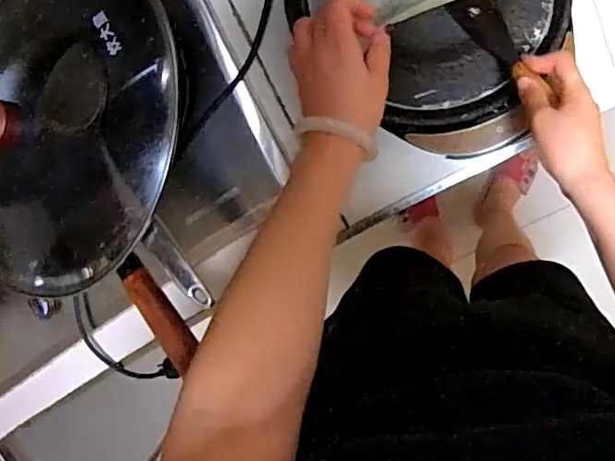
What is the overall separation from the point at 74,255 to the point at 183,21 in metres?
0.269

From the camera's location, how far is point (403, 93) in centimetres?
55.6

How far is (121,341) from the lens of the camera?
0.706 metres

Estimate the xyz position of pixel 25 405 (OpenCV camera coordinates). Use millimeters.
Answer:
(-437, 242, 748)

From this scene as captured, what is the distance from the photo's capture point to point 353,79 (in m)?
0.432

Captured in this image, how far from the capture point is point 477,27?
530 mm

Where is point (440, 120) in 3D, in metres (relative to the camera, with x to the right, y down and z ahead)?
(0.128, -0.109, 0.545)

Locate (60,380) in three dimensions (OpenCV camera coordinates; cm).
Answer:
(-35.3, 19.4, 72.1)

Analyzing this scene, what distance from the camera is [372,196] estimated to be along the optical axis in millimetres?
611

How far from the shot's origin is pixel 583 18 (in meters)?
0.521

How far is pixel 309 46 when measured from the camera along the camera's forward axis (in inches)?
17.72

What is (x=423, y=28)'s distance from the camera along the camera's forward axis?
541mm

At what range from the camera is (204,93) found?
60.9 cm
